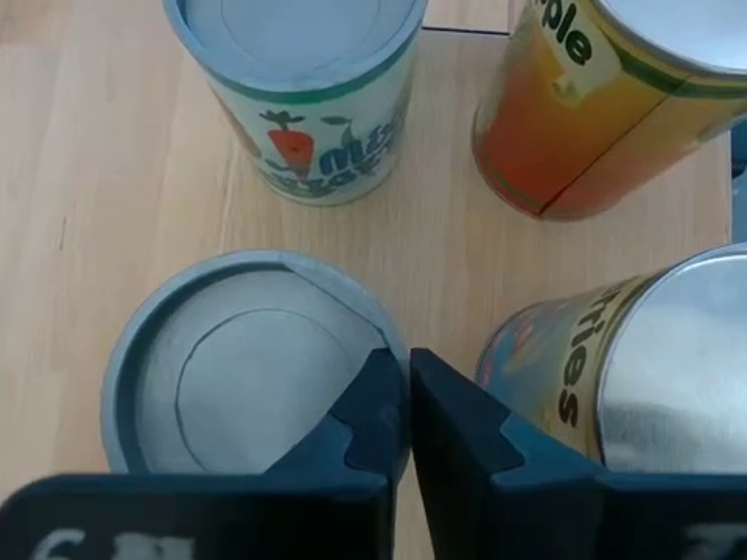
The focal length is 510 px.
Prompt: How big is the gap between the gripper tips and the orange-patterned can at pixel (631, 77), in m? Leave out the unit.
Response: 0.083

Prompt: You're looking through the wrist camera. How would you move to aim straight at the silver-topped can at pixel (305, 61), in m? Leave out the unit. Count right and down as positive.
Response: [-0.021, -0.065]

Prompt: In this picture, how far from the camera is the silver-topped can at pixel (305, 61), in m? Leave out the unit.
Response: 0.122

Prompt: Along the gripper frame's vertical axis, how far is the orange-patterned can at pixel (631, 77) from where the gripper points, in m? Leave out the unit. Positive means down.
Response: -0.061

